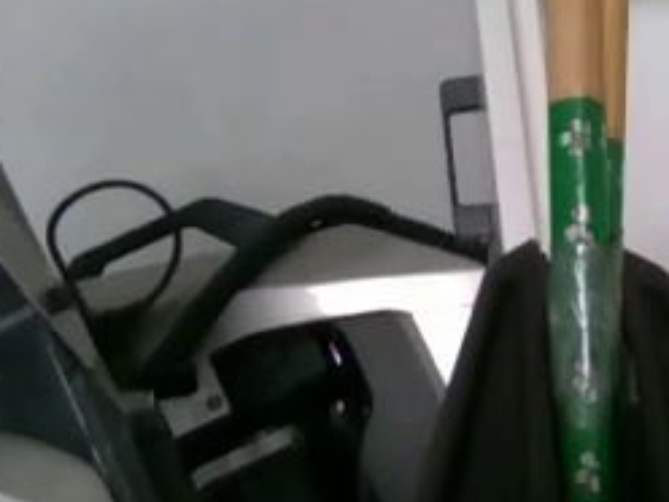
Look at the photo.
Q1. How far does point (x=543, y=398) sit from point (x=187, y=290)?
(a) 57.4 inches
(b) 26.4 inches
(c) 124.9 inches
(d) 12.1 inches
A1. b

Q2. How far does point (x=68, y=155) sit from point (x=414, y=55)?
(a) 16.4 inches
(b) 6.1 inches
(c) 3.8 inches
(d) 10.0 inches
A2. a

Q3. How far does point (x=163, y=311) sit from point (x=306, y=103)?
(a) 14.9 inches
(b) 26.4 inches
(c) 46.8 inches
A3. a

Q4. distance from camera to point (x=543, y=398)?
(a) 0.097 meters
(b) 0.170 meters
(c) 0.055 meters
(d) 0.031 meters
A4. a

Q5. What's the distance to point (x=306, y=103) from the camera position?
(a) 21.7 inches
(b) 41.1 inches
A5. b

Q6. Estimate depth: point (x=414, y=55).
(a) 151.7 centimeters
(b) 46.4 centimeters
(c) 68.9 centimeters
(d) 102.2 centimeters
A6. d

